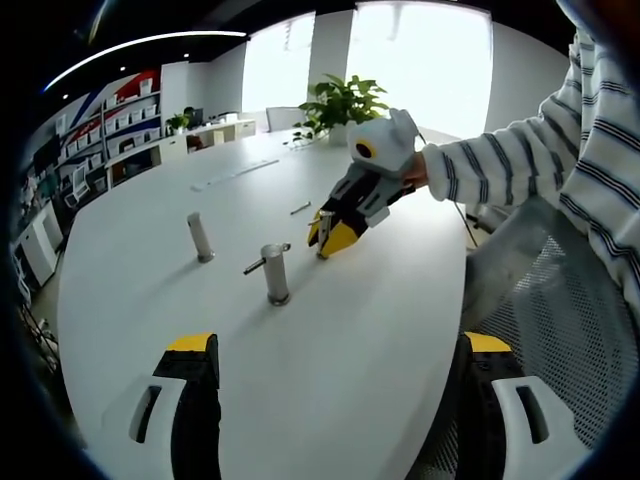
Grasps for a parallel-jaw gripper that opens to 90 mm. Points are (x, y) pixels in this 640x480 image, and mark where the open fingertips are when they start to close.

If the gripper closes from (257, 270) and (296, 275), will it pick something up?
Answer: Yes

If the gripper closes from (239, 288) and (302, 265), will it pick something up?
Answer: Yes

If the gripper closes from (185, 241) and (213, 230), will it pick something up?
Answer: Yes

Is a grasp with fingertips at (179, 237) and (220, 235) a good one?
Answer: Yes

